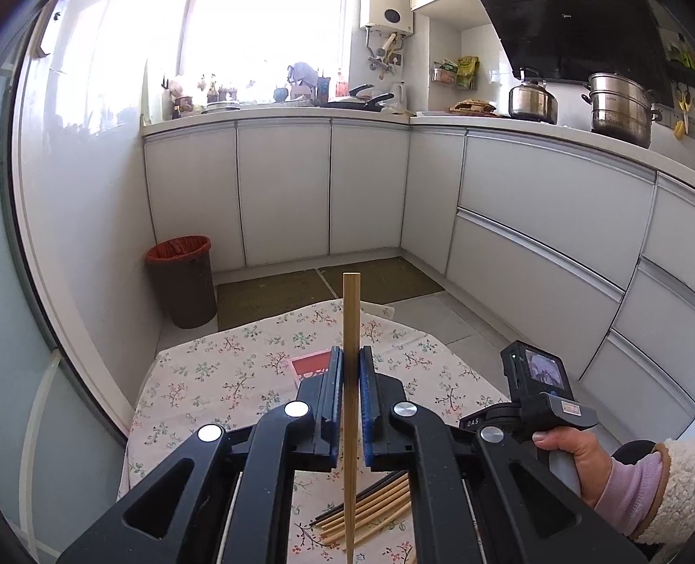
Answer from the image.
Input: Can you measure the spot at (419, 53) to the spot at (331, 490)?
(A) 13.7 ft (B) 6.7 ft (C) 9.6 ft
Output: B
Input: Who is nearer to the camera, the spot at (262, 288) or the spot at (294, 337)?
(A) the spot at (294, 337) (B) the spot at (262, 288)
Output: A
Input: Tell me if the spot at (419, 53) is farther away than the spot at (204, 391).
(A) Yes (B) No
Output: A
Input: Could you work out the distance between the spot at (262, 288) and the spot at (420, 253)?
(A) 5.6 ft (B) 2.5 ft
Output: B
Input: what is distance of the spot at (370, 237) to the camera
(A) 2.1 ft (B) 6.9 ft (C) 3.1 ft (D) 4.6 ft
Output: D
